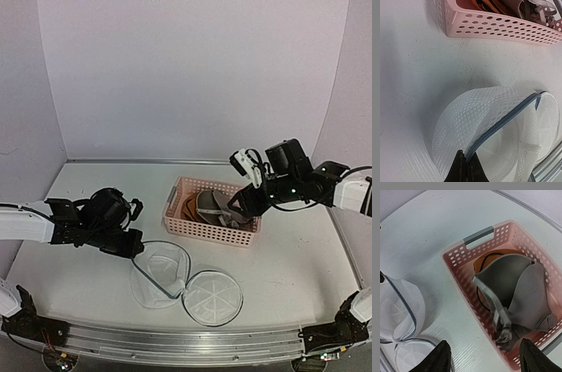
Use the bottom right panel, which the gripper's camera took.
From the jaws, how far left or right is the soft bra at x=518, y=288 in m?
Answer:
0.061 metres right
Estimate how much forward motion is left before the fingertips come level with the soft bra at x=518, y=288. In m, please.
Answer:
0.144 metres
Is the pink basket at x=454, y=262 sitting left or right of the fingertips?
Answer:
left
